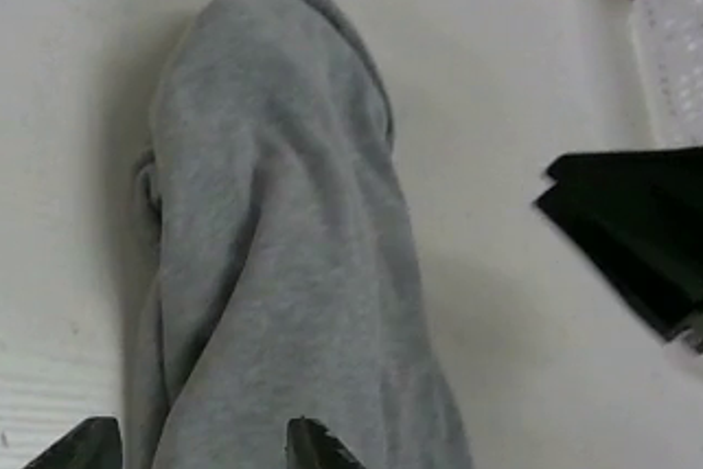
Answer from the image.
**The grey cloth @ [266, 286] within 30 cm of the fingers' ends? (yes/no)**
yes

